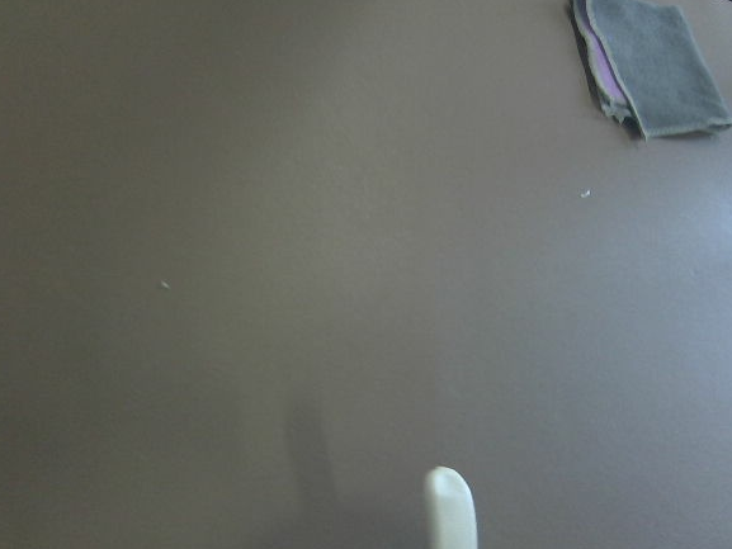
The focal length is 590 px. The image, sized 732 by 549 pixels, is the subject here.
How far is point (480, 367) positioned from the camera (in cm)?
31.3

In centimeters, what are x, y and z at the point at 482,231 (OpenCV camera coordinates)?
(6.9, -2.5, 35.0)

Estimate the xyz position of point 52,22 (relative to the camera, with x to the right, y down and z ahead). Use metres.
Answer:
(-0.156, -0.126, 0.292)

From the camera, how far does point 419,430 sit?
285 mm

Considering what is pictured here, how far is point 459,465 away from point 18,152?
25.0cm

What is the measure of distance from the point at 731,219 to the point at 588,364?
207mm

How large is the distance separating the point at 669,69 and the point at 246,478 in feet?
1.48

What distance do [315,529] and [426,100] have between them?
0.26m

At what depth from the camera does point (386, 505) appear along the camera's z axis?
0.27 m

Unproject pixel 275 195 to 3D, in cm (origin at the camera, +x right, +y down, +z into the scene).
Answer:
(-4.6, -4.1, 30.4)

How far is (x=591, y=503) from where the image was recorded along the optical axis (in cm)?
30.7

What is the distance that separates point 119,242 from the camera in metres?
0.26

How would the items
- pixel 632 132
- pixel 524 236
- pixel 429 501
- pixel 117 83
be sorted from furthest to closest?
pixel 632 132
pixel 524 236
pixel 117 83
pixel 429 501

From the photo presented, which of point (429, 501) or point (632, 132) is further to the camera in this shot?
point (632, 132)

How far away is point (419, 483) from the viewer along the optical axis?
0.901ft

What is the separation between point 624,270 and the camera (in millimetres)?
385

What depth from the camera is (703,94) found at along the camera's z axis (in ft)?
1.58

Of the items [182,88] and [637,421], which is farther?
[637,421]

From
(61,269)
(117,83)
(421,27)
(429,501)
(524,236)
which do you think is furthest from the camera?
(421,27)

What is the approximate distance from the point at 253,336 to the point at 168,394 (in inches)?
1.79

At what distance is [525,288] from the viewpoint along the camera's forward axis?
1.134 ft

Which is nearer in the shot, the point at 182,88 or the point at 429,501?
the point at 429,501

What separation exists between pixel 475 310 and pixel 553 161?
0.14 metres
